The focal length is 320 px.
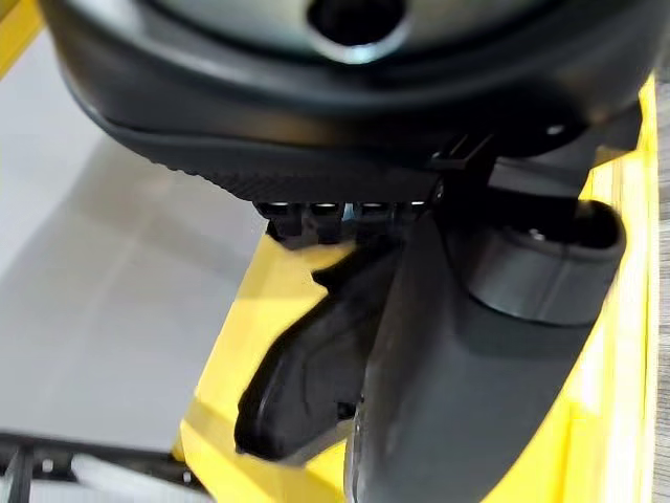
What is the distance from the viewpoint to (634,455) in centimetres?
11.4

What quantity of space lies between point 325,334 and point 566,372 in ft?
0.41

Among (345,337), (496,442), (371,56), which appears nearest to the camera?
(371,56)

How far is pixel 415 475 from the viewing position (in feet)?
0.24

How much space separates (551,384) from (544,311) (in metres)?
0.02

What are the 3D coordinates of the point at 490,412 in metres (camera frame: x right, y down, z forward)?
(0.028, 0.029, 0.063)

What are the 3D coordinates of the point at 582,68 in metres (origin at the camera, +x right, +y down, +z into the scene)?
(0.033, -0.027, 0.044)

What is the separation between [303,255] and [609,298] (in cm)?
18.6

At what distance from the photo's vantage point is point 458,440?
0.07 m

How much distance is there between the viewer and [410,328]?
2.56 inches

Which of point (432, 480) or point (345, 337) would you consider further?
point (345, 337)

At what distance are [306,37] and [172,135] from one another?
0.03m

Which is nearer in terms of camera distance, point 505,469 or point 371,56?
point 371,56

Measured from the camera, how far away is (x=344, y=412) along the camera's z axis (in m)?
0.17

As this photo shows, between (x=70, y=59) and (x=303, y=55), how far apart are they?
0.04 m

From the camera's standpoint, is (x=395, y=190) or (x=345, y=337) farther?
(x=345, y=337)

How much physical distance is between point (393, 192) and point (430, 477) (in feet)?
0.22

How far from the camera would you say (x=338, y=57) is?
4.5 centimetres

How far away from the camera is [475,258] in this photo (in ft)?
0.17

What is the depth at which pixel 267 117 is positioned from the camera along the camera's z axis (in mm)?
52

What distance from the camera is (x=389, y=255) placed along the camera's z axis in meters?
0.18

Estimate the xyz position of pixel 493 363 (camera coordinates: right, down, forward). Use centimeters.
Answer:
(2.6, 1.8, 5.7)

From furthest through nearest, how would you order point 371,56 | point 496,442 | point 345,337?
point 345,337 > point 496,442 > point 371,56
